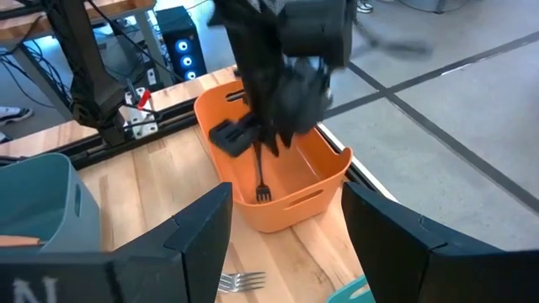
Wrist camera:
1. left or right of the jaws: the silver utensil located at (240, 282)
Relative to the gripper, the silver utensil located at (240, 282) is on the left.
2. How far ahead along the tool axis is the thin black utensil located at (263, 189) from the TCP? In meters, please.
The fingertips would draw level with the thin black utensil located at (263, 189) after a forward move of 0.328 meters.
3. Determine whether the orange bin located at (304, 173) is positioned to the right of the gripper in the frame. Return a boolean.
true
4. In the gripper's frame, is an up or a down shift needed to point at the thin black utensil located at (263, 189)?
In the end effector's frame, pointing straight at the thin black utensil located at (263, 189) requires the gripper to move down.
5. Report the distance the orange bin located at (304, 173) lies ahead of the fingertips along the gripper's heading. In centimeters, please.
The forward offset of the orange bin located at (304, 173) from the gripper's fingertips along the gripper's axis is 35.9 centimeters.
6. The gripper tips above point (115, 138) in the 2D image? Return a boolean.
False.
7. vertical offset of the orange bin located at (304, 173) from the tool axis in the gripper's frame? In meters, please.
For the arm to point straight at the orange bin located at (304, 173), its up/down shift in the gripper's own frame is 0.162 meters down.
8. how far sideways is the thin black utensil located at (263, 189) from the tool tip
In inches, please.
Measured sideways from the fingers, the position of the thin black utensil located at (263, 189) is 0.8 inches left.
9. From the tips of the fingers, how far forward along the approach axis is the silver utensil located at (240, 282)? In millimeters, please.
Moving straight along its axis, the tool tip reaches the level of the silver utensil located at (240, 282) after 202 millimeters.
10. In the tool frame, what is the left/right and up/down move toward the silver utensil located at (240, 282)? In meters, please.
In gripper coordinates, pointing the fingers straight at the silver utensil located at (240, 282) calls for a shift of 0.050 meters left and 0.258 meters down.
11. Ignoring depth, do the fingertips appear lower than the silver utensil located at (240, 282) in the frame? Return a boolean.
False.
